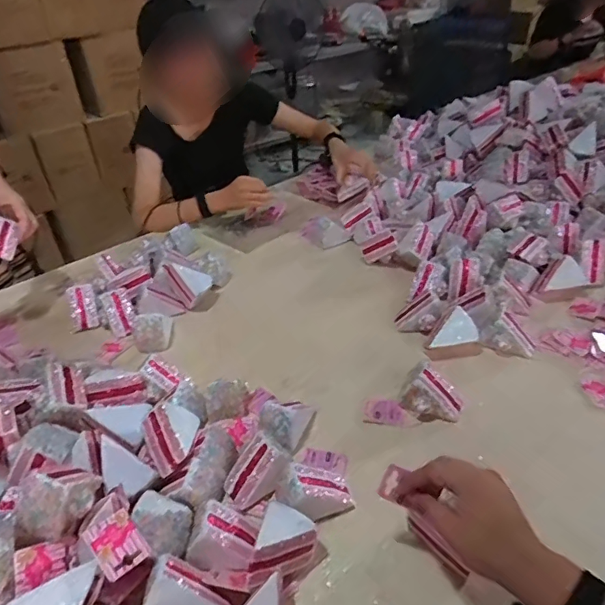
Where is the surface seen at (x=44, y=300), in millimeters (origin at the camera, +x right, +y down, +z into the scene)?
(-534, -5, 1006)

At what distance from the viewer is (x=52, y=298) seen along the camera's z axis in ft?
3.298

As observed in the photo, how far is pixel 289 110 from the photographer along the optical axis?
1444 mm

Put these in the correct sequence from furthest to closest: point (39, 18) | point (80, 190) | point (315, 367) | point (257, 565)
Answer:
point (80, 190) > point (39, 18) > point (315, 367) > point (257, 565)

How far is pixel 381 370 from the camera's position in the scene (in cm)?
82.2

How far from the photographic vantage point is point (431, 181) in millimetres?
1250

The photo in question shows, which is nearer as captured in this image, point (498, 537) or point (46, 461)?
point (498, 537)

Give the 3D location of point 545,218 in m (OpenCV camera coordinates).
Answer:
(0.564, -0.194, 1.128)

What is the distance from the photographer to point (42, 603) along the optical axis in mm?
444

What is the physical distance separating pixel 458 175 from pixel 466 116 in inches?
15.55

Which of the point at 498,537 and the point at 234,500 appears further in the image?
the point at 234,500

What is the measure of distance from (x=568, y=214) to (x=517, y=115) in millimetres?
428

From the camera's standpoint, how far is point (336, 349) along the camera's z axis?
0.828 metres

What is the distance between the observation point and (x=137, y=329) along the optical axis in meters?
0.871

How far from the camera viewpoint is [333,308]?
0.825 m

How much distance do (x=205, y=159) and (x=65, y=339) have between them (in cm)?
70.8

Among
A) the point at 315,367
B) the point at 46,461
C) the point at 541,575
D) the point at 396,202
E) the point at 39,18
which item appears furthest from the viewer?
the point at 39,18

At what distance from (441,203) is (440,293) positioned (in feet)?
0.874

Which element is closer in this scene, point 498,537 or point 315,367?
point 498,537

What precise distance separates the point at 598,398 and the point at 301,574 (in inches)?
20.31

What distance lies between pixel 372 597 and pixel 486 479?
0.663 feet

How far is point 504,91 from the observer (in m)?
1.438

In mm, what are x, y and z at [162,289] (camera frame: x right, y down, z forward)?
(-279, -27, 970)
